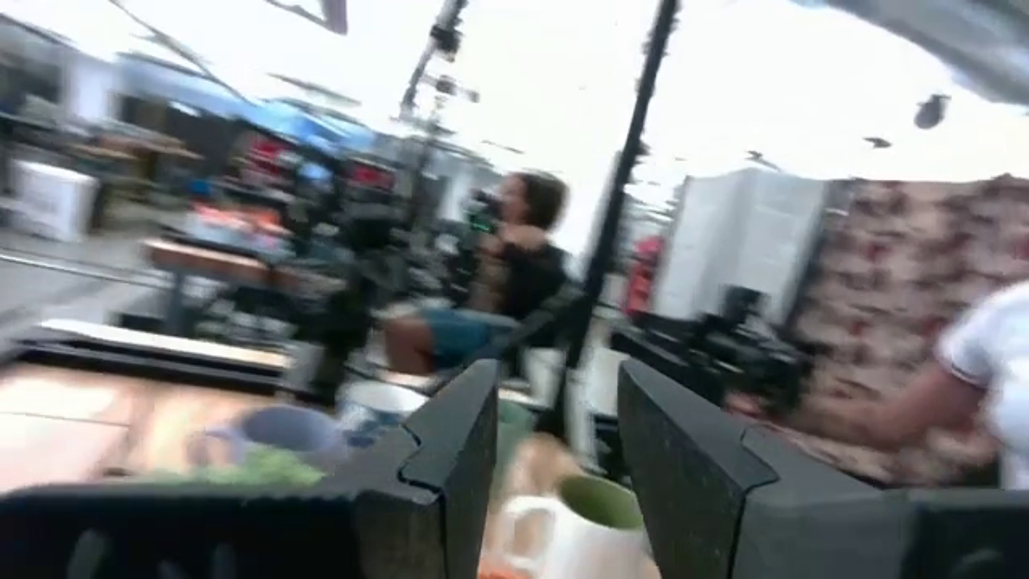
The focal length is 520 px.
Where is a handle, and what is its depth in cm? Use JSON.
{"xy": [523, 505], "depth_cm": 45.5}
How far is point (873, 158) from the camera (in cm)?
270.2
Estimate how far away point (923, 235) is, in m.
1.88
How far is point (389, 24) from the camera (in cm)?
371.7
